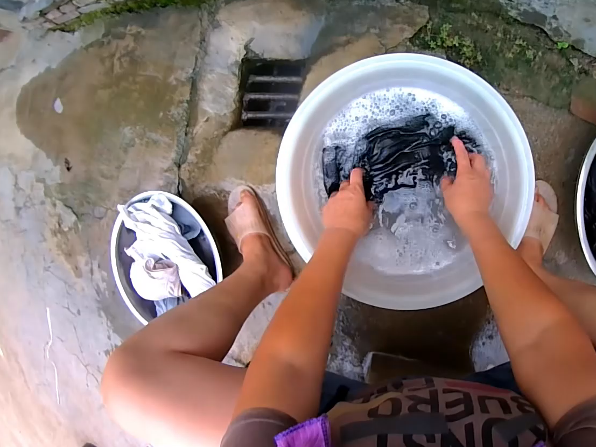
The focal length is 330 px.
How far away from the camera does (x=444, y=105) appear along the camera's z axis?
49.4cm

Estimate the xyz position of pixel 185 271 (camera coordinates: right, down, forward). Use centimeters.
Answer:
(-26.3, 10.2, 73.3)

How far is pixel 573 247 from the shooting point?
53.1cm

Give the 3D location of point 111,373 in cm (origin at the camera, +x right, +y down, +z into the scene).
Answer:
(-23.7, 16.4, 32.7)

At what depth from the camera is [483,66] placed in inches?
21.26

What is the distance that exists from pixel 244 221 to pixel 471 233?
47.3 centimetres

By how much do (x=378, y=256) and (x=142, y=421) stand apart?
0.454m

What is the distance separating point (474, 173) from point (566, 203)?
0.276 meters

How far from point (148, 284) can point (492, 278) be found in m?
0.714

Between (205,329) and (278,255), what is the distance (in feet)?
0.942

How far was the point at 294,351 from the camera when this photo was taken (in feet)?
1.107

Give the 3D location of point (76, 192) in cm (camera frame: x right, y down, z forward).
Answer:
(-79.2, -13.2, 98.0)

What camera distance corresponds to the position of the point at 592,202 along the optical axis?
474 millimetres

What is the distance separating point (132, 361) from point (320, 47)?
69.4 centimetres

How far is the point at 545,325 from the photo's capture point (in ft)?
0.859

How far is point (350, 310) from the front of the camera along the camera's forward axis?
0.712 m

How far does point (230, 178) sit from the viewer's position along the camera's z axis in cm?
79.1

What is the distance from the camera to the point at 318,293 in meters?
0.397

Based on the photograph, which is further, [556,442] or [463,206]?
[463,206]
